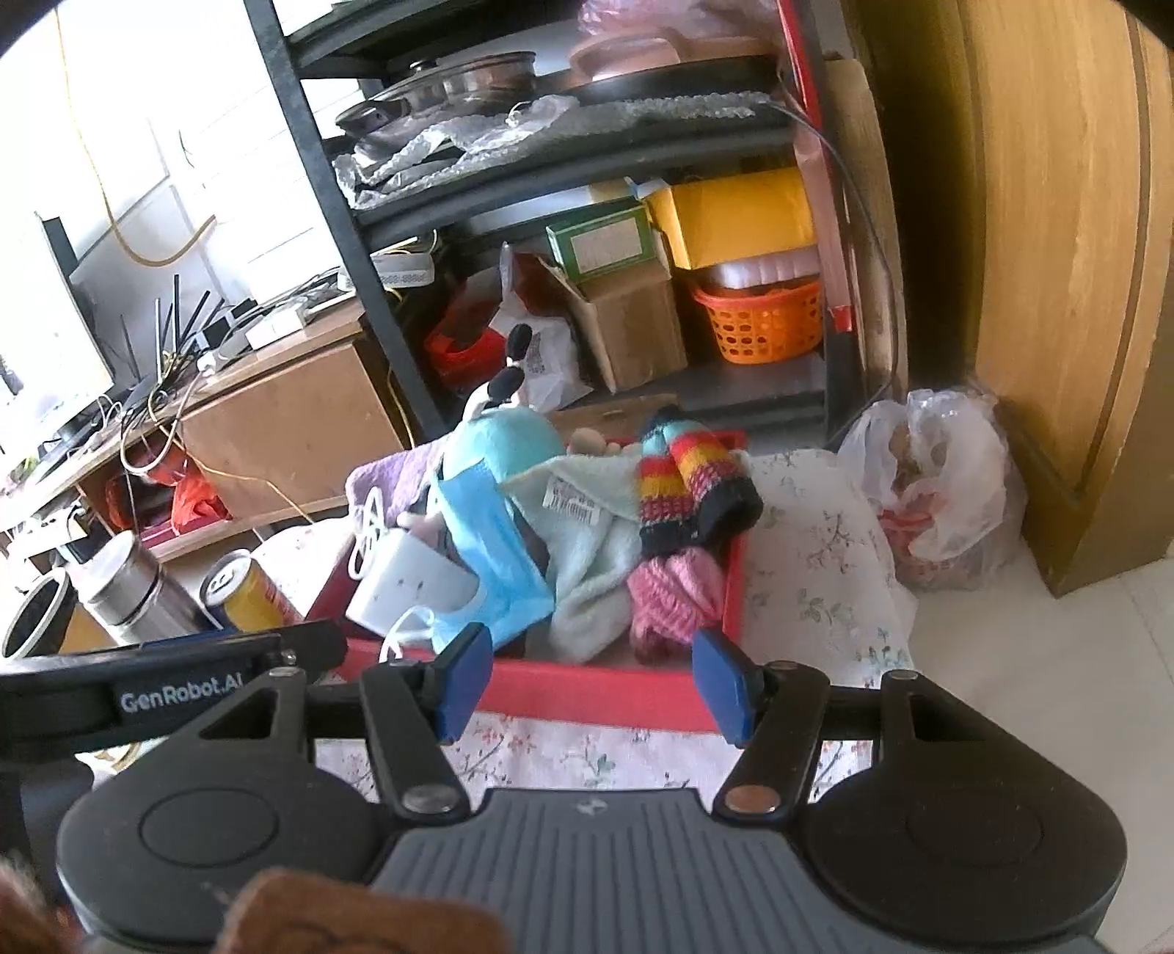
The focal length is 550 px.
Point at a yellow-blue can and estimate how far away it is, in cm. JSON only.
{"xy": [243, 588], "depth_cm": 31.5}
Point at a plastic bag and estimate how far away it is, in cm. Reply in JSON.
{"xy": [940, 485], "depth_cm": 49.2}
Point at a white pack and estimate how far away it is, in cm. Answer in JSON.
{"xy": [404, 588], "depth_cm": 29.7}
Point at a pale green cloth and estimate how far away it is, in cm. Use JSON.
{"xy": [588, 544], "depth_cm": 30.5}
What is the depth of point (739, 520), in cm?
27.5
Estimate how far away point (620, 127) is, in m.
0.467
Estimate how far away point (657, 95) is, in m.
0.441
